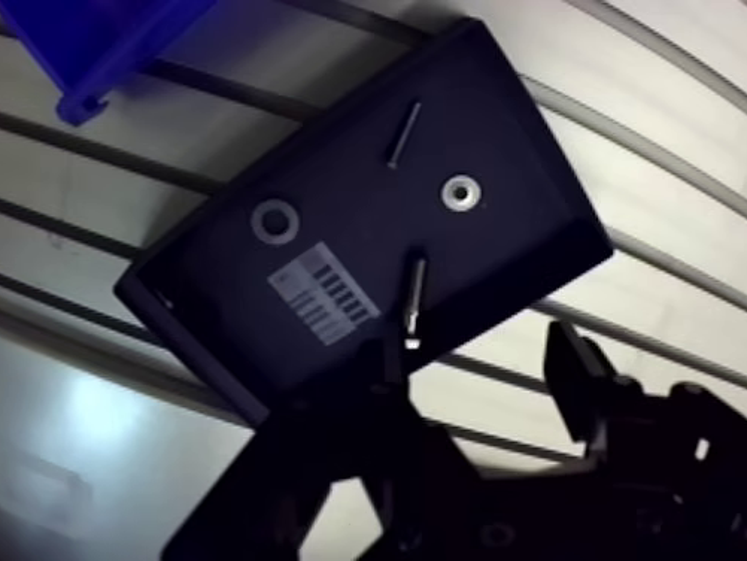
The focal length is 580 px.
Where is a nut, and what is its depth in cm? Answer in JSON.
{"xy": [461, 191], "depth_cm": 26.3}
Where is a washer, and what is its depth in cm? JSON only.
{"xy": [273, 224], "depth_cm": 27.0}
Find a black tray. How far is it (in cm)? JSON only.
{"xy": [509, 179], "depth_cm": 26.0}
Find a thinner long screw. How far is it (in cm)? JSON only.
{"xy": [404, 133], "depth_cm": 24.5}
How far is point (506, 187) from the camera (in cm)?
26.2
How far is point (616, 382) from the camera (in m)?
0.134
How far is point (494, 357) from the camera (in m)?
0.316
